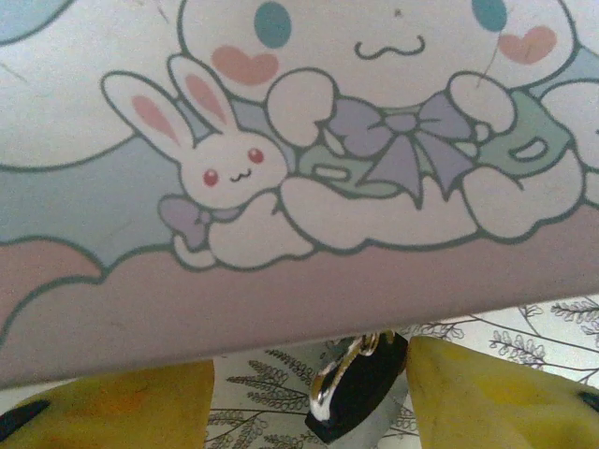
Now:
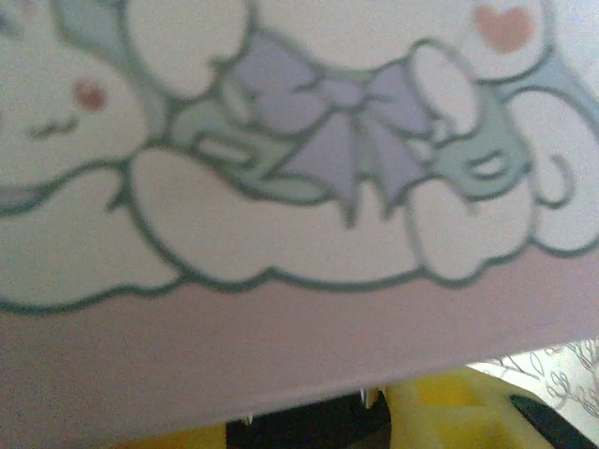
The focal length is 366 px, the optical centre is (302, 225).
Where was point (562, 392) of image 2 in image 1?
out of view
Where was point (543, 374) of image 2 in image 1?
out of view
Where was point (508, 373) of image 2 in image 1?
out of view
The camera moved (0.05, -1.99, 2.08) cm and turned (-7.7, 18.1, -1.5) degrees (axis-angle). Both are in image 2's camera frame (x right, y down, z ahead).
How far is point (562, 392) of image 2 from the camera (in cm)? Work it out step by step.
Same point in image 1: out of view, so can't triangulate
Depth by eye ~ 14.8 cm
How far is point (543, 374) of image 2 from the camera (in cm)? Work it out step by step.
Same point in image 1: out of view, so can't triangulate
Depth by eye ~ 14.5 cm
